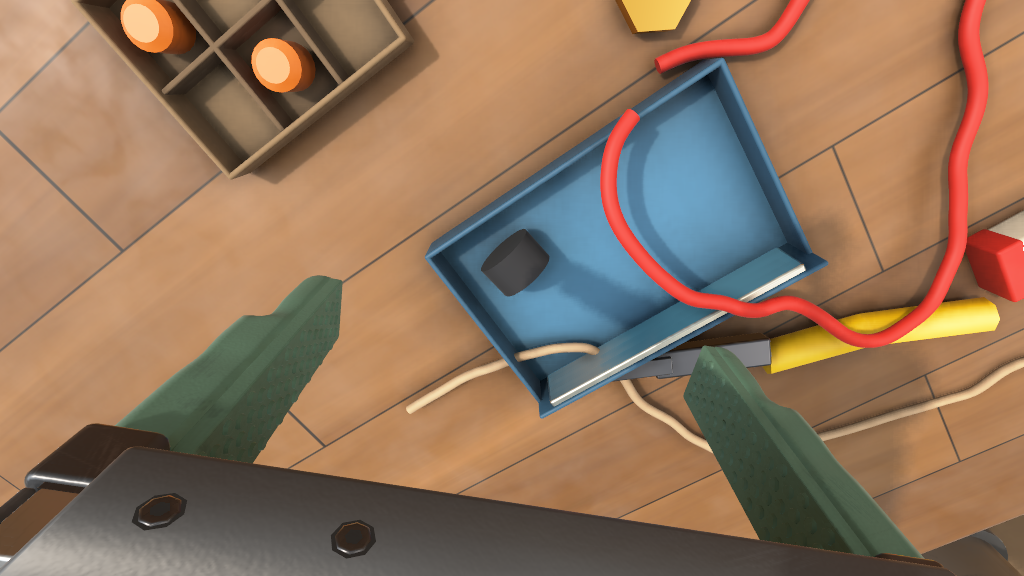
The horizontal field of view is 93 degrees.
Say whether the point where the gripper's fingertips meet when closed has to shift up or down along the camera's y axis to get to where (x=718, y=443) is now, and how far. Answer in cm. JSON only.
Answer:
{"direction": "down", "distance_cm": 2.6}

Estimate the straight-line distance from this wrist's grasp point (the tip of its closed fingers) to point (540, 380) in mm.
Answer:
182

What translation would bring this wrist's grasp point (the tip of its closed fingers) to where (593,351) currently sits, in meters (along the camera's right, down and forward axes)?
(0.048, 0.023, 0.153)

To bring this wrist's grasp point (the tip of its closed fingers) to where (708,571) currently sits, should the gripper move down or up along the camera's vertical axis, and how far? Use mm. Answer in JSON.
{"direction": "down", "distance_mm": 18}

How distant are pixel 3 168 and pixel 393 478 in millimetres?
304

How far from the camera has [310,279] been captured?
0.454 ft

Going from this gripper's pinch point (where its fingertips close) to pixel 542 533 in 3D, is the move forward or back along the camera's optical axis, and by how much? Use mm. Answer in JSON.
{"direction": "back", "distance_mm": 92}

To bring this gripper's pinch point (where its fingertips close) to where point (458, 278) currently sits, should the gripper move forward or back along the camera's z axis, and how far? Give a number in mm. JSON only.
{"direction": "forward", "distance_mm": 142}

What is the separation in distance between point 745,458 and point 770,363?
0.672 ft

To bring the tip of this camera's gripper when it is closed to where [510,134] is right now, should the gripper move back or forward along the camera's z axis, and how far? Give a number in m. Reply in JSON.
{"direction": "forward", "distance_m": 0.117}

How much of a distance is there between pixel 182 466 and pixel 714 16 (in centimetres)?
28.4

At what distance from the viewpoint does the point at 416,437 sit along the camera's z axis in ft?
1.151

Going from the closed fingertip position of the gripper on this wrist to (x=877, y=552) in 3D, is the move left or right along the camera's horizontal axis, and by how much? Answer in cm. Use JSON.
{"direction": "right", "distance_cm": 6.0}

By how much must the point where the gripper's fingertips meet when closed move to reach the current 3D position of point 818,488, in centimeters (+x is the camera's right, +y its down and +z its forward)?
(5.9, 2.4, -5.3)

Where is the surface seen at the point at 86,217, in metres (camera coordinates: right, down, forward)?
(-0.251, -0.042, 0.288)

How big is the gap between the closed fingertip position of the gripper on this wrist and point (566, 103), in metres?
0.162

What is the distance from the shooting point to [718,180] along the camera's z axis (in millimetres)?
275

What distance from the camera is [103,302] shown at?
0.310 m

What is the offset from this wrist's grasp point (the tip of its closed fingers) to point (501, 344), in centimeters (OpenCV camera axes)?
(-0.9, 1.8, 14.6)

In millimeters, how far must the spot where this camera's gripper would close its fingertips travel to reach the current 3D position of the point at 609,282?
159
